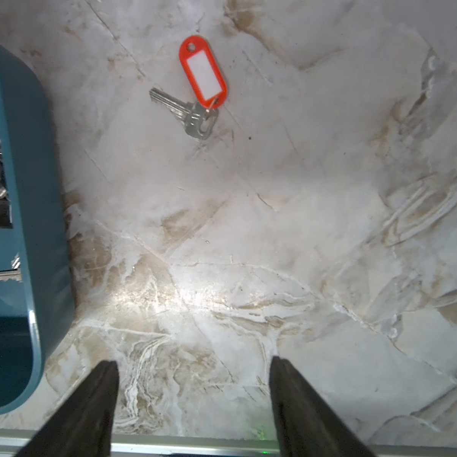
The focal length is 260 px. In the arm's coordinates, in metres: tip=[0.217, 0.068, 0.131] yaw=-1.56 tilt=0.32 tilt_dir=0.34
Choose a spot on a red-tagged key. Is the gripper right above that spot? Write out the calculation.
Red-tagged key: at (196, 56)
Where the gripper would land: (212, 269)
Gap right in the image ≈ -0.013 m
Gap up in the image ≈ 0.149 m
Image right, in the arm's axes = (cos(yaw), sin(yaw)) = (cos(-1.56), sin(-1.56)) = (0.011, -1.000)
Image up, in the arm's axes = (-sin(yaw), cos(yaw)) = (1.000, 0.011)
Move = gap right × image right + gap up × image up = -0.013 × (0.011, -1.000) + 0.149 × (1.000, 0.011) = (0.149, 0.015) m
New position = tip + move = (0.217, 0.068) + (0.149, 0.015) = (0.366, 0.083) m
Distance to move = √(0.149² + 0.015²) = 0.150 m
Lined up (within 0.02 m)? 0.150 ≥ 0.02, so no
